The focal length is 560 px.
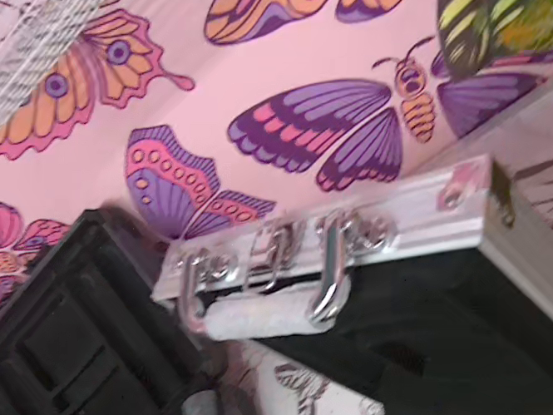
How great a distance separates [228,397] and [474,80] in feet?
1.231

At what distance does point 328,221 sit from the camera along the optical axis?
0.695 ft

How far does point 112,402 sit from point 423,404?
413 mm

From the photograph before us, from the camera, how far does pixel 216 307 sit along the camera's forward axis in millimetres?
247

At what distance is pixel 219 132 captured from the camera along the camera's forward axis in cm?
59.2

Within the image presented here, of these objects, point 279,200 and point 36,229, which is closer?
point 279,200

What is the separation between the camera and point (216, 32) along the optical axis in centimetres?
52.5

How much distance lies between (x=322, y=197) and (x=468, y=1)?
381 millimetres

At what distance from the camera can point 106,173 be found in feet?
2.082

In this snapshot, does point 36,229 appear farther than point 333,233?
Yes

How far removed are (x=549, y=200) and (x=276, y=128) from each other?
274 mm

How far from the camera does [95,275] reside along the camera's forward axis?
0.664 m

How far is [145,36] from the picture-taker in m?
0.531

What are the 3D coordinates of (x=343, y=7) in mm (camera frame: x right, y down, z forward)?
(62, -157, 500)

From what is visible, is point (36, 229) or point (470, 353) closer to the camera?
point (470, 353)

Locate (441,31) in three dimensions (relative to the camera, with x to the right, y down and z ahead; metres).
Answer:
(0.082, -0.080, 0.276)

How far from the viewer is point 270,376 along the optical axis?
23.25 inches

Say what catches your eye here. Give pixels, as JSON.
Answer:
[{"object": "smaller silver case", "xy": [455, 324]}]
